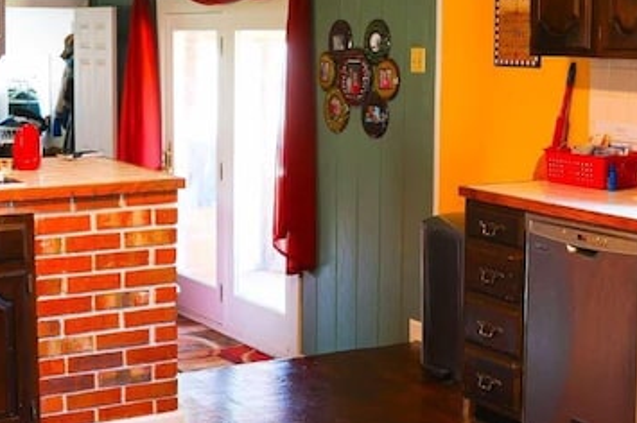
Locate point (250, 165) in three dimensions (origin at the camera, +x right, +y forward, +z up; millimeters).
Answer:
(-405, 7286, 272)

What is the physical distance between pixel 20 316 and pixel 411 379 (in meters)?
1.81

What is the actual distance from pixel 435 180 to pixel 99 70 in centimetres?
381

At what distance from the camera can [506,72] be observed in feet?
17.1

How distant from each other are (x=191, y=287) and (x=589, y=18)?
427 cm

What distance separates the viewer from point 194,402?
4914mm

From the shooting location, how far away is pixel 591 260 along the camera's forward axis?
396 cm

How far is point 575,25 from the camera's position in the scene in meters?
4.41

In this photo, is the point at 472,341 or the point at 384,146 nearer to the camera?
the point at 472,341

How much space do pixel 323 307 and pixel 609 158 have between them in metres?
2.43

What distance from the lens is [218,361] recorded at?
6.85 m

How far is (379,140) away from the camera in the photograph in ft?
19.8

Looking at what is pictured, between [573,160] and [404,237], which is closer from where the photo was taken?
[573,160]

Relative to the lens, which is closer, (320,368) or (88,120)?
(320,368)

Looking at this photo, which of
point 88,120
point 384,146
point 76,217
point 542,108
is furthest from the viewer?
point 88,120

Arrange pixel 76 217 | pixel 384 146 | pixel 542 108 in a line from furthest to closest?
pixel 384 146 → pixel 542 108 → pixel 76 217

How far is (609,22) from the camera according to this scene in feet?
14.0

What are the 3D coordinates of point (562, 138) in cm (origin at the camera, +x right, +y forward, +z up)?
(98, 488, 29)

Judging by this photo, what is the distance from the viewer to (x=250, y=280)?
7.32 m

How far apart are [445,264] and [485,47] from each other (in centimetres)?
98

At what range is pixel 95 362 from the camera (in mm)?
4319

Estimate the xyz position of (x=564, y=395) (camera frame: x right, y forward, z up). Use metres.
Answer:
(0.83, 4.14, -0.62)

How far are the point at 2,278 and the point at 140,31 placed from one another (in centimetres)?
433
